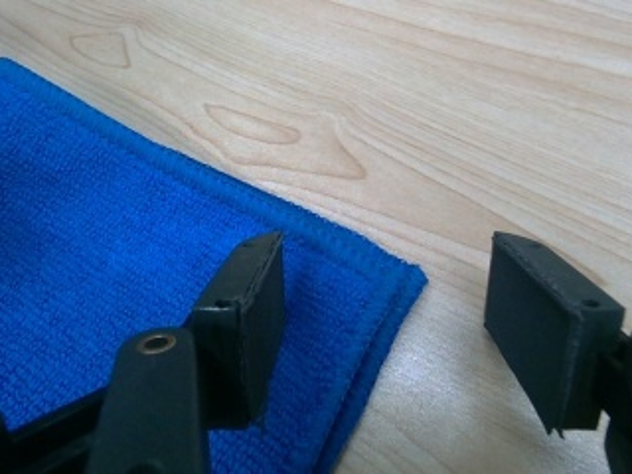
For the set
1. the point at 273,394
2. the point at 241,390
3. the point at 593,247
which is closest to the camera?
the point at 241,390

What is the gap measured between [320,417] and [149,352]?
5.3 cm

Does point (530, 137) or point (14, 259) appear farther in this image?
point (530, 137)

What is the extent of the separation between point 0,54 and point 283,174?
0.127 metres

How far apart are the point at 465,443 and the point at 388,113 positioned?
3.89 inches

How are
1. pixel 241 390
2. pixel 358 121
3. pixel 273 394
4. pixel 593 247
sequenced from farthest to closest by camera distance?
1. pixel 358 121
2. pixel 593 247
3. pixel 273 394
4. pixel 241 390

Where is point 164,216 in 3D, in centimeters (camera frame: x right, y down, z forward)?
(-3.7, -0.5, 10.9)

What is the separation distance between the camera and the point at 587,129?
12.8 centimetres

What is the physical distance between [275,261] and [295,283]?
0.013 metres

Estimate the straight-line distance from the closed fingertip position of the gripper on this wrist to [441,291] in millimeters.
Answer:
18

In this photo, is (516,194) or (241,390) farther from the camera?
(516,194)

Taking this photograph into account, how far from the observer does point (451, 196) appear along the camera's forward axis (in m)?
0.124

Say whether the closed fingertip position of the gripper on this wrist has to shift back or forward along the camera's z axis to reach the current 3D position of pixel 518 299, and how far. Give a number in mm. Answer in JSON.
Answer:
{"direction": "back", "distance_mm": 33}

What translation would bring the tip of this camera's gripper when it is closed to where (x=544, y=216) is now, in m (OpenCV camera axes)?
(0.047, -0.012, 0.007)

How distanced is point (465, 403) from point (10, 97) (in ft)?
0.474

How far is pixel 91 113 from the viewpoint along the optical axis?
12.3 centimetres

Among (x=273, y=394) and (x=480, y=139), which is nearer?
(x=273, y=394)

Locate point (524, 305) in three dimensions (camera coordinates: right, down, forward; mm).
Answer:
(39, 13, 76)

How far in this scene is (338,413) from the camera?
4.03 inches

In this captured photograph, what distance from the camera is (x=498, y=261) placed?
85 millimetres

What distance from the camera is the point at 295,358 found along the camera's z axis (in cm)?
9.3

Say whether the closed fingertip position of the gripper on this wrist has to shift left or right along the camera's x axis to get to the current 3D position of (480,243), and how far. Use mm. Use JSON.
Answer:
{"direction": "right", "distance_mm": 28}

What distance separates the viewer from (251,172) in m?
0.136

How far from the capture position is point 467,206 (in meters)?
0.122

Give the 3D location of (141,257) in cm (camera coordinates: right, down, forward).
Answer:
(-4.1, 0.5, 10.5)

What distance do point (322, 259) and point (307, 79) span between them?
0.078 metres

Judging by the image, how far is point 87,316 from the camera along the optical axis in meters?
0.100
